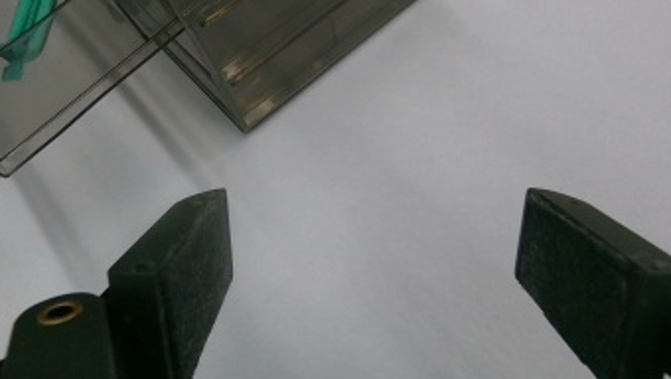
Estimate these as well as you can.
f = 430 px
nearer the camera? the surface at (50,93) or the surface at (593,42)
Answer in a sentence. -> I'd say the surface at (50,93).
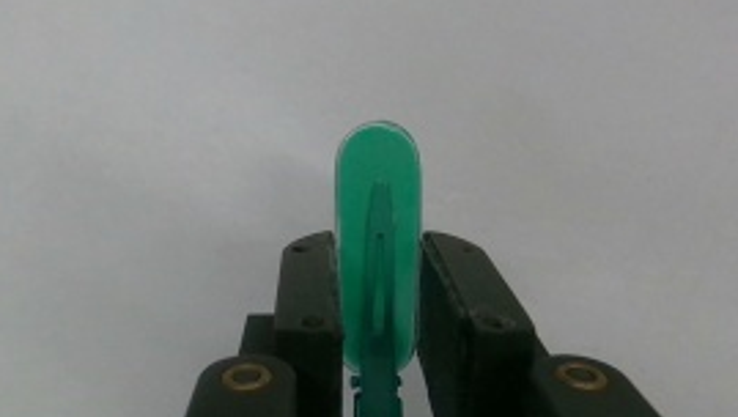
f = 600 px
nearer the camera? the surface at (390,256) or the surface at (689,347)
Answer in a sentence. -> I'd say the surface at (390,256).
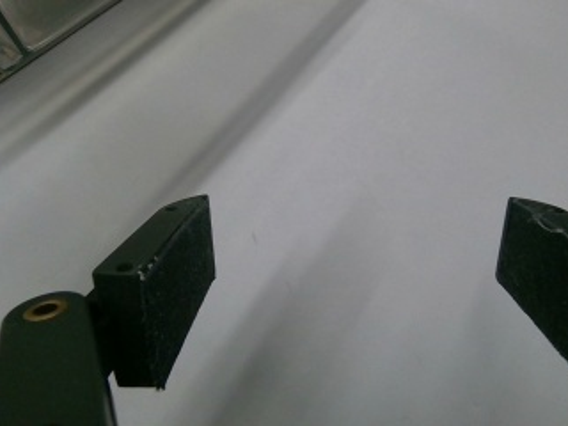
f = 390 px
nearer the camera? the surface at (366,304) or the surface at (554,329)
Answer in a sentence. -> I'd say the surface at (554,329).
